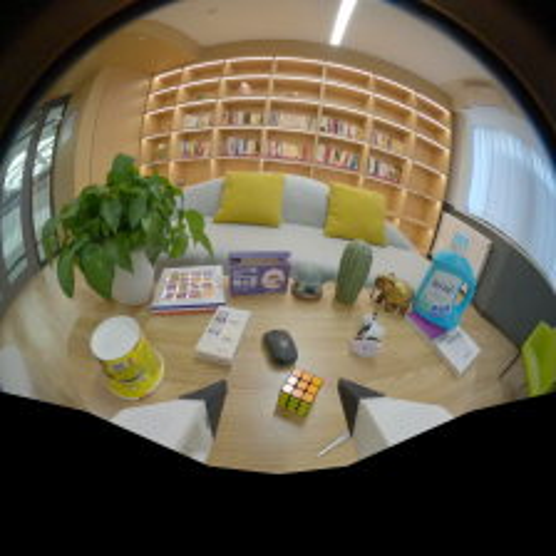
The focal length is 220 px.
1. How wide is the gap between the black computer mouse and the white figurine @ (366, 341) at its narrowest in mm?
124 mm
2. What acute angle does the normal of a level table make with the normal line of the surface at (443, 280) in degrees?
88 deg
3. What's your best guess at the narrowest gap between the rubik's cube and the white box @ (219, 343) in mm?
111 mm
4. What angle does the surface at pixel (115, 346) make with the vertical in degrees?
89 deg
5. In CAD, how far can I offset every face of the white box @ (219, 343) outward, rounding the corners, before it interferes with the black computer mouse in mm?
42 mm
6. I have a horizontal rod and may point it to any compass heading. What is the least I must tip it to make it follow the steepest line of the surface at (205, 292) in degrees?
3 deg
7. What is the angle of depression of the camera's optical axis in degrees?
31 deg
